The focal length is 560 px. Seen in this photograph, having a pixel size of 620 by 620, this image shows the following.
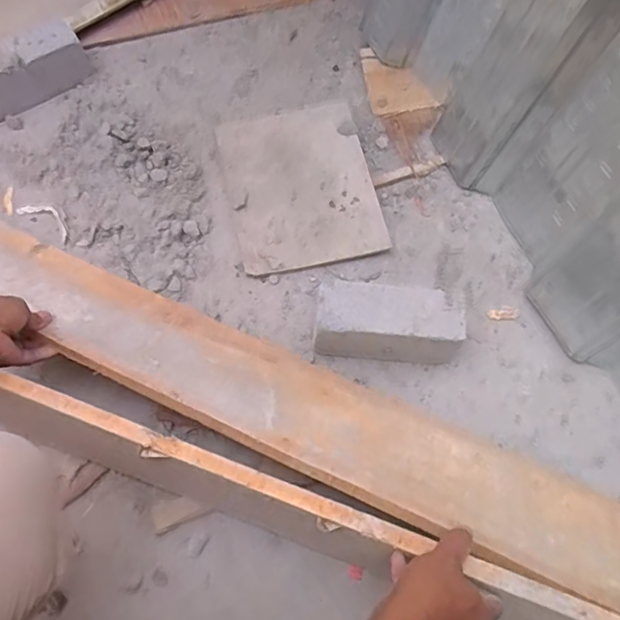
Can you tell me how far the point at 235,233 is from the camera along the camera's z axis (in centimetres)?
85.5

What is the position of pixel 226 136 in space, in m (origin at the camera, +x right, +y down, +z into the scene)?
(-0.141, -0.292, 0.936)

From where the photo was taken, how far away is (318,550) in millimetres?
683

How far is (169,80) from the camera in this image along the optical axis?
3.226ft

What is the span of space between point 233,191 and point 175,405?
0.382 metres

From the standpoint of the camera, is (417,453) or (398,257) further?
(398,257)

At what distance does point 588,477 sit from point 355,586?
33.2 centimetres

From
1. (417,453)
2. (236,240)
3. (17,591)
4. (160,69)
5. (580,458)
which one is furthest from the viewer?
(160,69)

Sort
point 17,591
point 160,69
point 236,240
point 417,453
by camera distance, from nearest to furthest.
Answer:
point 17,591, point 417,453, point 236,240, point 160,69

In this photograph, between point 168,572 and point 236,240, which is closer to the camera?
point 168,572

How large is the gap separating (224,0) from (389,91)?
0.383m

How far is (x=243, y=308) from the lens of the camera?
82.7cm

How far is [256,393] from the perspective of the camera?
0.679 metres

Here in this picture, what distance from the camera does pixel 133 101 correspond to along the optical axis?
0.964m

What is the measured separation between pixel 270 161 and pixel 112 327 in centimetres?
38.6

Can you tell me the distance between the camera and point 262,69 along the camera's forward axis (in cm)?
101.3

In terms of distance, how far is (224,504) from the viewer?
0.703 metres

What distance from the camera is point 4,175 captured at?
879mm

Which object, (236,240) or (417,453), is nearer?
(417,453)

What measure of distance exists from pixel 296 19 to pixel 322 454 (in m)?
0.853

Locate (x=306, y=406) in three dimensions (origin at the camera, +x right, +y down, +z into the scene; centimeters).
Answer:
(-0.4, 11.8, 68.0)

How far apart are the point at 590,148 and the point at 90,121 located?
30.47 inches

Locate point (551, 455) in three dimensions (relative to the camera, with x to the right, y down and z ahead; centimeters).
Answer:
(32.2, 19.5, 74.2)
